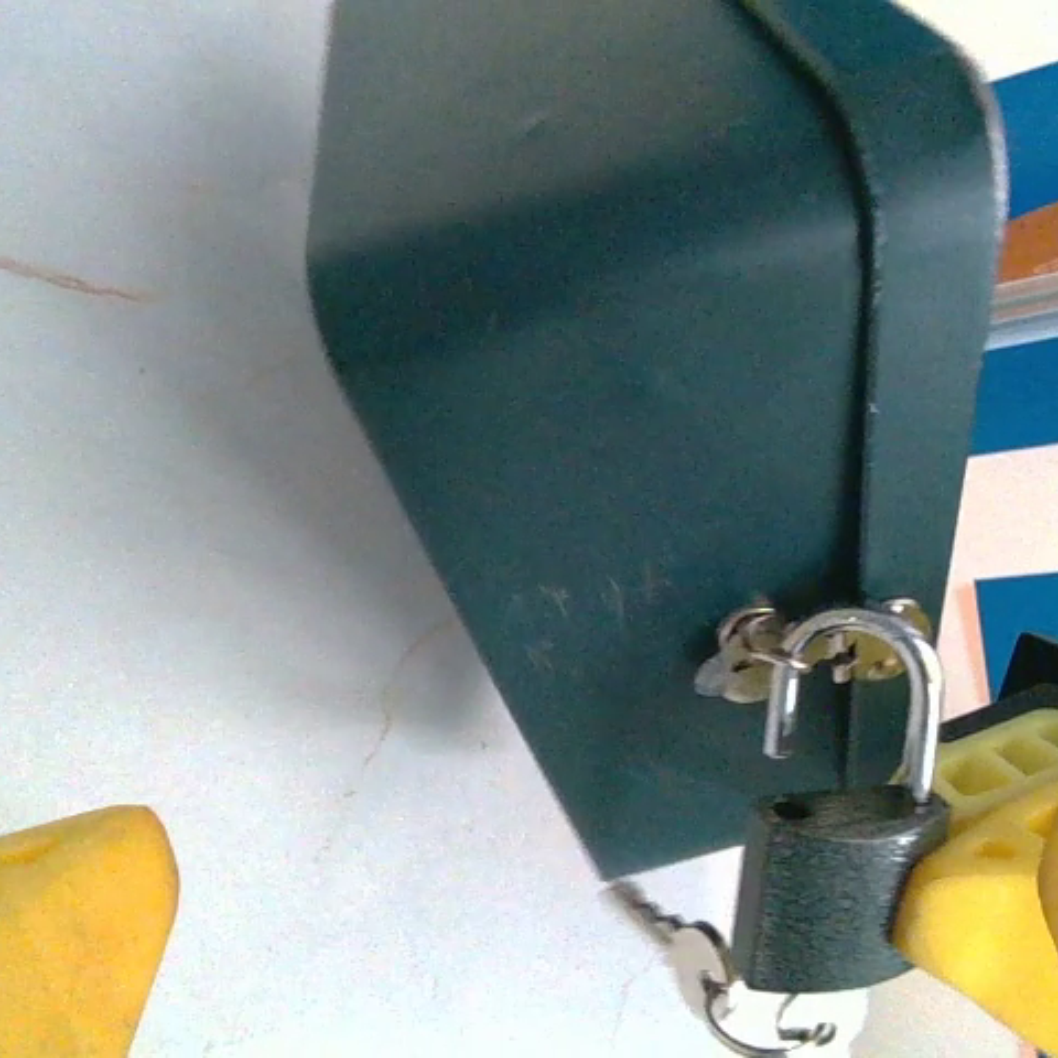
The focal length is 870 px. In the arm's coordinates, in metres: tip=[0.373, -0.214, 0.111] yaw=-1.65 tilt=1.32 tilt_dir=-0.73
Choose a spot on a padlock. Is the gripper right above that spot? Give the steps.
Padlock: at (832, 858)
Spot straight below the gripper: (35, 859)
Offset right in the picture ≈ 0.044 m
Offset up in the picture ≈ 0.000 m
Picture right, in the arm's axes = (cos(yaw), sin(yaw)) = (cos(-1.65), sin(-1.65)) = (-0.079, -0.997)
Picture up, in the arm's axes = (-sin(yaw), cos(yaw)) = (0.997, -0.079)
Move = offset right * picture right + offset up * picture up = 0.044 * (-0.079, -0.997) + 0.000 * (0.997, -0.079) = (-0.003, -0.044) m
Goal = tip + move = (0.373, -0.214) + (-0.003, -0.044) = (0.370, -0.258) m
Distance to move = sqrt((-0.003)^2 + (-0.044)^2) = 0.044 m
Lined up (within 0.02 m)? 0.044 >= 0.02, so no
